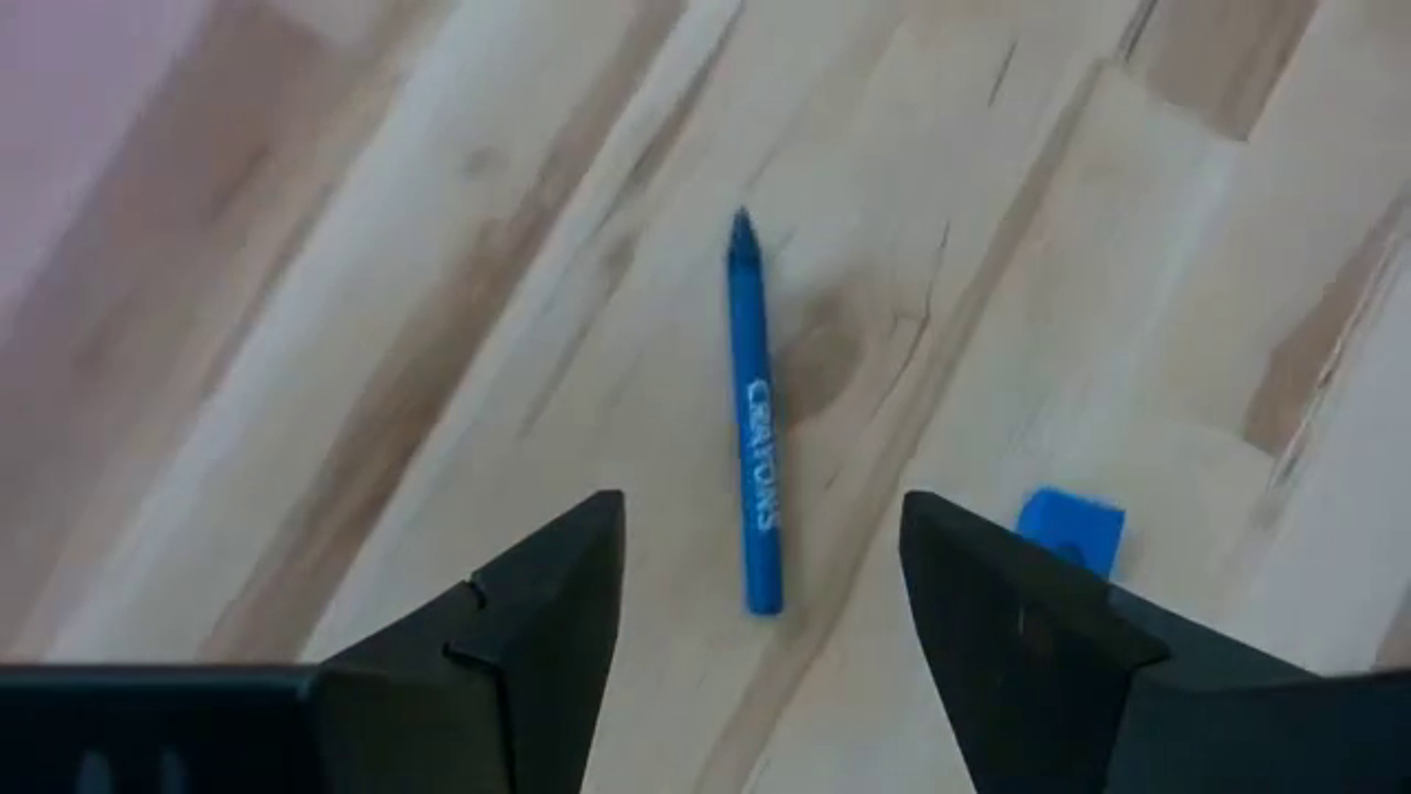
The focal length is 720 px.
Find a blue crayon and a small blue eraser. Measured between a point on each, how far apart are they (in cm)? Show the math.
Blue crayon: at (752, 420), depth ≈ 15.7 cm
Small blue eraser: at (1068, 530), depth ≈ 16.4 cm
Difference across the image ≈ 7.8 cm
Depth difference = 16.4 - 15.7 = 0.7 cm
Distance = √(difference across the image² + depth difference²) = √(7.8² + 0.7²) = 7.8 cm
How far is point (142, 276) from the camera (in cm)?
15.4
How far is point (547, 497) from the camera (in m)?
0.159
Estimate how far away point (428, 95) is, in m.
0.161
